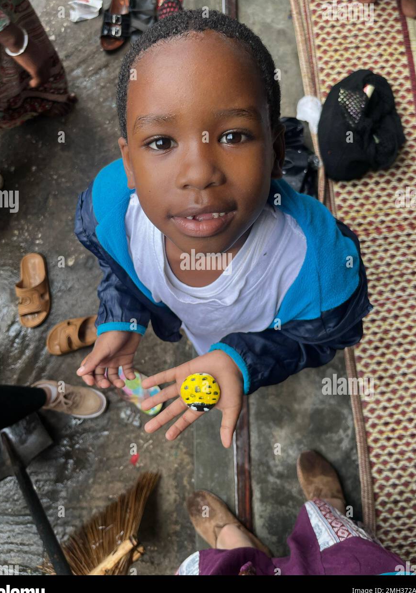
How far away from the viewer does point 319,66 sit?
2300 mm

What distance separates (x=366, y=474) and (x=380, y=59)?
1.87 m

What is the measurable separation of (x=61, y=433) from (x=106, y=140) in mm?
1473

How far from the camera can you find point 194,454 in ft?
6.90

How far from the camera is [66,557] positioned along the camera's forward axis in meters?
2.02

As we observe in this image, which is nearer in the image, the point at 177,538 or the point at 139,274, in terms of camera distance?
the point at 139,274

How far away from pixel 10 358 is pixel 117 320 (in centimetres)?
124

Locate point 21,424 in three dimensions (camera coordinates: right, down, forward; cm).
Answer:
(-81, 56, 212)

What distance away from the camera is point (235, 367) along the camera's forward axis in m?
1.15

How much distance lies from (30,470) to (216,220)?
1845mm

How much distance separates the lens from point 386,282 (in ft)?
6.76

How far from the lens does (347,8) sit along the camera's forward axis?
2.35 m

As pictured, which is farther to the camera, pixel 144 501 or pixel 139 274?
pixel 144 501

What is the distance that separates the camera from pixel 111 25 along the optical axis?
2553 mm

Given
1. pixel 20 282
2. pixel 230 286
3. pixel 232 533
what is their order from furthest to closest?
1. pixel 20 282
2. pixel 232 533
3. pixel 230 286

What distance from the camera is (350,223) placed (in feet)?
6.99

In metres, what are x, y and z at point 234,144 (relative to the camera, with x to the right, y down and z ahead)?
(0.04, -0.25, 0.78)

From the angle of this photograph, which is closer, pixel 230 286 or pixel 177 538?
pixel 230 286

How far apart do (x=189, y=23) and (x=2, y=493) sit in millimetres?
2125

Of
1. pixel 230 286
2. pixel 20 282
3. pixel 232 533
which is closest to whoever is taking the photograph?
pixel 230 286

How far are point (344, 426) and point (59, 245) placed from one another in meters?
1.58

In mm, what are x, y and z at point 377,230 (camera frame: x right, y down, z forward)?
(743, -289, 2115)

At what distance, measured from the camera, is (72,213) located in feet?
7.98
